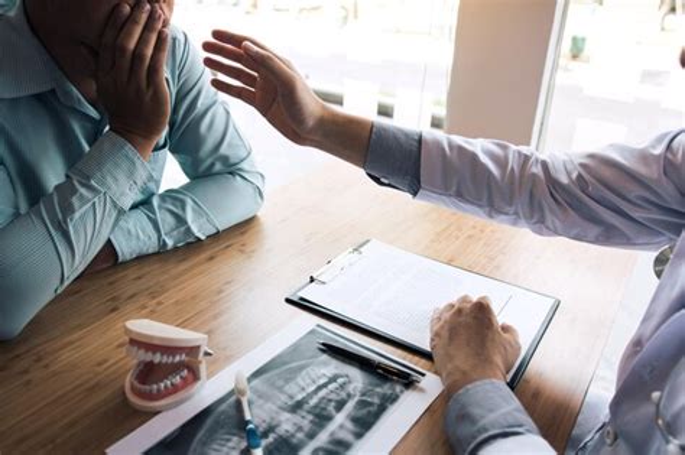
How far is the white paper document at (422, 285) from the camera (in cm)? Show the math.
Edges: (315, 272), (538, 343)
True size across the view ≈ 35.0 cm
Apparent size = √((538 − 315)² + (343 − 272)²) = 234 px
Focal length ≈ 560 px
Depth = focal length × true size ÷ apparent size = 560 × 35.0 ÷ 234 = 83.8 cm
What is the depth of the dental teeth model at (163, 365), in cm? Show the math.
Edges: (150, 319), (150, 412)
True size across the view ≈ 10.0 cm
Apparent size = 412 − 319 = 93 px
Depth = focal length × true size ÷ apparent size = 560 × 10.0 ÷ 93 = 60.2 cm
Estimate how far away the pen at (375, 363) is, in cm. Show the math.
Edges: (321, 341), (418, 382)
True size across the view ≈ 12.6 cm
Apparent size = √((418 − 321)² + (382 − 341)²) = 105 px
Depth = focal length × true size ÷ apparent size = 560 × 12.6 ÷ 105 = 67.2 cm
